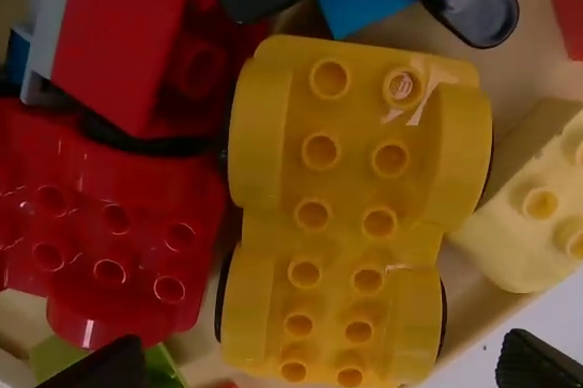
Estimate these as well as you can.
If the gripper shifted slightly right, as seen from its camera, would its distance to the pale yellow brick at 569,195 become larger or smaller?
smaller
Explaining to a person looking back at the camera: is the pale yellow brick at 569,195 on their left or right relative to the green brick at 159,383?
left
